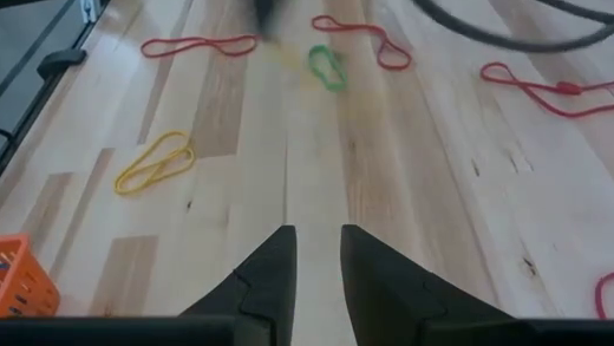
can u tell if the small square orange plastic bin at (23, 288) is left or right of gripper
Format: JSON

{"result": "left"}

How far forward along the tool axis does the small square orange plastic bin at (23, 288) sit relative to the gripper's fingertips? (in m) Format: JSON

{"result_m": 0.090}

